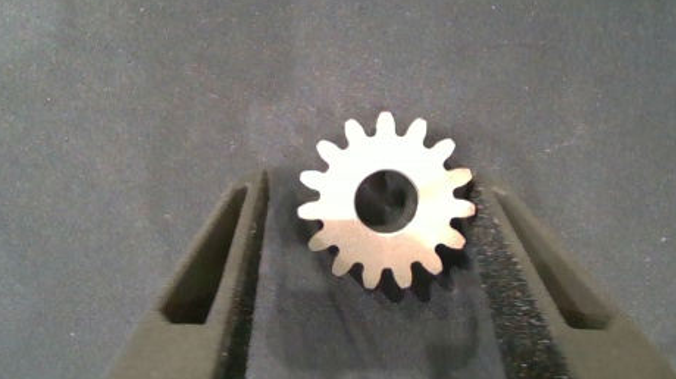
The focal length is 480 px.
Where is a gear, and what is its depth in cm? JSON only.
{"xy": [387, 153], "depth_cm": 11.3}
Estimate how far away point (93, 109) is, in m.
0.137
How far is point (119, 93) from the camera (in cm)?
13.7
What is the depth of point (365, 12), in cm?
13.6
